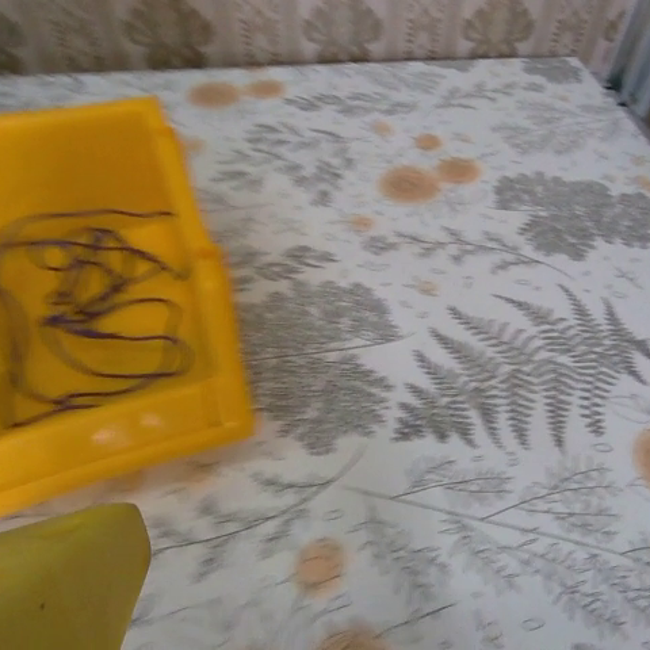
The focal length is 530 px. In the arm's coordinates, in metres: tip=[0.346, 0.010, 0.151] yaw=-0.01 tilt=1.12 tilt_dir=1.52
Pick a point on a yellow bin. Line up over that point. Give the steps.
Yellow bin: at (114, 446)
Where the gripper would land: (380, 646)
Offset right in the picture ≈ -0.104 m
Offset up in the picture ≈ 0.060 m
Picture right, in the arm's axes = (cos(yaw), sin(yaw)) = (cos(-0.01), sin(-0.01)) = (1.000, -0.010)
Picture up, in the arm's axes = (-sin(yaw), cos(yaw)) = (0.010, 1.000)
Move = offset right · picture right + offset up · picture up = -0.104 · (1.000, -0.010) + 0.060 · (0.010, 1.000) = (-0.103, 0.061) m
New position = tip + move = (0.346, 0.010) + (-0.103, 0.061) = (0.243, 0.071) m
Distance to move = √((-0.103)² + 0.061²) = 0.120 m
Lined up before the move (within 0.02 m)? 0.120 ≥ 0.02, so no
